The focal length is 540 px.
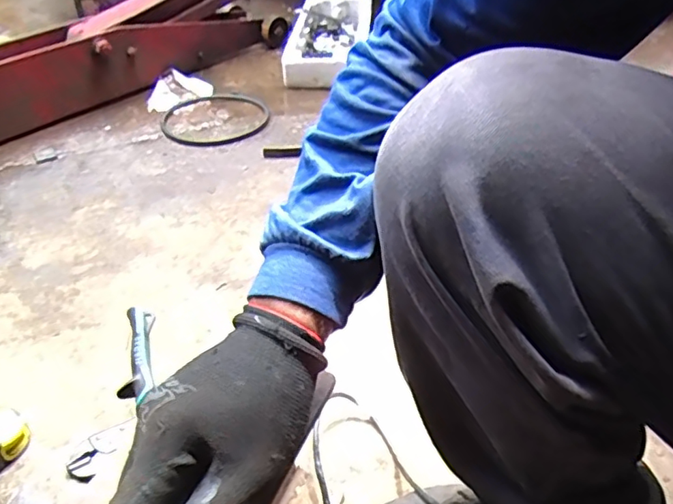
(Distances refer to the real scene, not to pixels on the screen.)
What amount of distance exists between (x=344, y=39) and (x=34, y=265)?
1.27 m

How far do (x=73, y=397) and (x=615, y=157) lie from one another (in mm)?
719

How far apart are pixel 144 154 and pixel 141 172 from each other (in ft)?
0.29

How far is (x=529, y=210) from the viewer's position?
24.8 cm

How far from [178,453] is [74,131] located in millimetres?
1272

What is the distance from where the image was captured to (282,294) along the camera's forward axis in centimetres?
33.5

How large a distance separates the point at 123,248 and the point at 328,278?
0.75m

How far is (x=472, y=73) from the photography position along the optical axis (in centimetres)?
26.8

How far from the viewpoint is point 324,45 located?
5.866 feet

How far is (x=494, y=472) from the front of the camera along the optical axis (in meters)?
0.42

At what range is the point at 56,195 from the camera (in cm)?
110.2

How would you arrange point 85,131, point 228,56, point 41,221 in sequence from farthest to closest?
point 228,56
point 85,131
point 41,221

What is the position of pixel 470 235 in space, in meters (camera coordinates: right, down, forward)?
(0.060, -0.007, 0.251)

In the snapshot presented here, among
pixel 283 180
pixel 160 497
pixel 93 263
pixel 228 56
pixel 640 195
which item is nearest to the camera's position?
pixel 640 195

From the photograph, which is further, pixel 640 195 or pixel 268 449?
pixel 268 449

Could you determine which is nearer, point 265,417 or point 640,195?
point 640,195

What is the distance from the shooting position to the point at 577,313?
262 millimetres

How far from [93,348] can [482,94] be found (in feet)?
2.39

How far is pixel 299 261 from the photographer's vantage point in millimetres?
339

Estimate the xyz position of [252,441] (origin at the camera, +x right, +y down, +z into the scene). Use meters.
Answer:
(-0.045, 0.102, 0.289)

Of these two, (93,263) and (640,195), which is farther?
(93,263)

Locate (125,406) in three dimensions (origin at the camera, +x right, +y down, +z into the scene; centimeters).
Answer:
(-28.8, 21.0, 72.4)

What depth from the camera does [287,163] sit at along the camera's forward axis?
1220 mm
